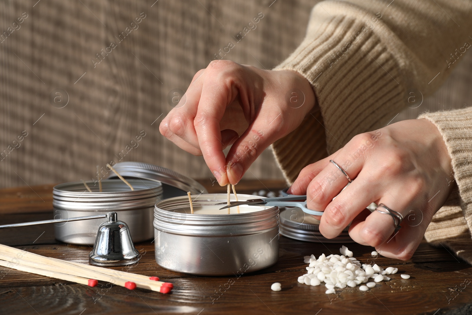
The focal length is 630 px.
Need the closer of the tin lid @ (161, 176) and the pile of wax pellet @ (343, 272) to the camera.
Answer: Closer: the pile of wax pellet
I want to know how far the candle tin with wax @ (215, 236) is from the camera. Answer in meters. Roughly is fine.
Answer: 0.40 m from the camera.
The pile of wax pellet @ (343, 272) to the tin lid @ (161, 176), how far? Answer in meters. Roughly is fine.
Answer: I get 0.19 m.
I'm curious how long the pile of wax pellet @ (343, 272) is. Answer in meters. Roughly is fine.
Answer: I'd say 0.07 m.
